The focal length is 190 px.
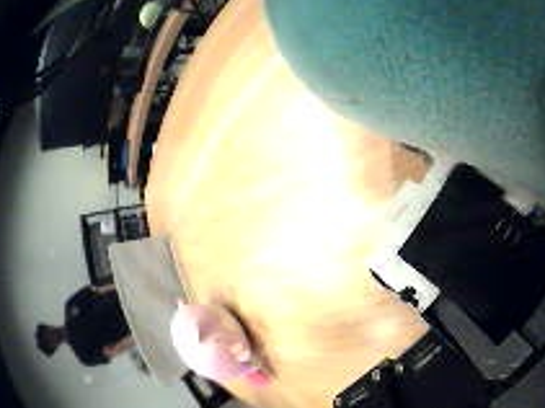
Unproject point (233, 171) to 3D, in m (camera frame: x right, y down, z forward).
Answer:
(-0.043, -0.036, 0.220)

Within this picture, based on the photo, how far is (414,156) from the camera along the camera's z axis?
0.289 feet

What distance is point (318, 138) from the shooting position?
13.5cm

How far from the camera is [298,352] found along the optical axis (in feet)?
0.558

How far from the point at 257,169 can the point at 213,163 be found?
0.095 m

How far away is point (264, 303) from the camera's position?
0.202 m

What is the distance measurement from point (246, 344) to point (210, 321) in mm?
54

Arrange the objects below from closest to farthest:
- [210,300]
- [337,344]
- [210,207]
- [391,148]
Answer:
[391,148]
[337,344]
[210,207]
[210,300]

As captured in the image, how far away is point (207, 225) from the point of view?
0.287 meters

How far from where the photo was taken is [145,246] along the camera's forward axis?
17.22 inches

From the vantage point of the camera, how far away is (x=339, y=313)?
12.9cm

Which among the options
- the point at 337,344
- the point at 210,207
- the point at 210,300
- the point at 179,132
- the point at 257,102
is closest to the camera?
the point at 337,344

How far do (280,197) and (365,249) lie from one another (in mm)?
84

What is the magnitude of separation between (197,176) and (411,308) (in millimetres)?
311

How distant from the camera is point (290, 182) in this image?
0.158 m

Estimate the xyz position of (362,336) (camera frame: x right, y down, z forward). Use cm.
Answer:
(6.5, 10.0, 11.4)

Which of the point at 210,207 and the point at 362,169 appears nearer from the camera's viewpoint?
the point at 362,169

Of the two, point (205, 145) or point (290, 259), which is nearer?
point (290, 259)

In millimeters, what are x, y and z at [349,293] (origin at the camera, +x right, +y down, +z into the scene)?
(54, 64, 122)

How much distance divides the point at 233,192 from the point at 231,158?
3.8cm

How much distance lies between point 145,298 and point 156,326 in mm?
67

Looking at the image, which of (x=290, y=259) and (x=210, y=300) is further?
(x=210, y=300)

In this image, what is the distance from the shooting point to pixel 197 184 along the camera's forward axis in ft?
0.997
